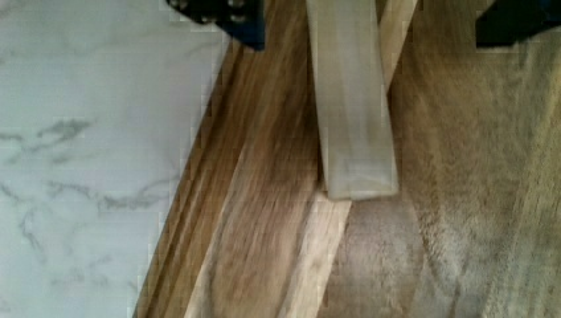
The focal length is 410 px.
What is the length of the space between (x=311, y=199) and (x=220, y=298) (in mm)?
69

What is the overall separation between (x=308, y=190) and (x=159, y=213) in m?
0.091

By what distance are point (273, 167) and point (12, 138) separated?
173 mm

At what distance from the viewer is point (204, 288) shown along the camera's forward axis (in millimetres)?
212

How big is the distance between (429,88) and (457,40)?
2.9 cm

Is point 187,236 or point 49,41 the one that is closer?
point 187,236

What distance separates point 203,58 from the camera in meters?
0.247

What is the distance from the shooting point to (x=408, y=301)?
0.198 meters

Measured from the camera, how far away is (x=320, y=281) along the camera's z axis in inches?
8.09

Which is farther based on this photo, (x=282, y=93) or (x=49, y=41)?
(x=49, y=41)

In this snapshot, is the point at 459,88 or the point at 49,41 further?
the point at 49,41

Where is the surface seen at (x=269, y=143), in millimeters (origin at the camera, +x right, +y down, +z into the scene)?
(-9, -6, 217)

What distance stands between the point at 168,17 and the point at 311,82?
0.105 meters

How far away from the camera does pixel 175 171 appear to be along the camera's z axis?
24.0 centimetres

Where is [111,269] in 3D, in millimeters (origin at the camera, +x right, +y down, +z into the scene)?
(-101, 66, 237)

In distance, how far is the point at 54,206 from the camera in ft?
0.816

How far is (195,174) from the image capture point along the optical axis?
0.220 metres

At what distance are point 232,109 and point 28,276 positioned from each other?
0.525 ft

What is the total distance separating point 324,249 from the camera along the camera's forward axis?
0.679 ft

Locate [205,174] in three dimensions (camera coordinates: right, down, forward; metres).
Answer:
(-0.044, 0.010, 0.220)

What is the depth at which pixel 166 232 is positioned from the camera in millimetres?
218
